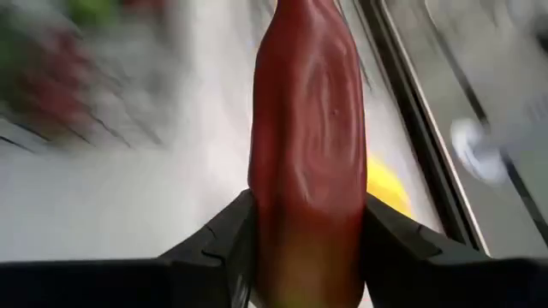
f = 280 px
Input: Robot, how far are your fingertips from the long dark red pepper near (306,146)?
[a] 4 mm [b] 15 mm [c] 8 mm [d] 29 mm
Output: [d]
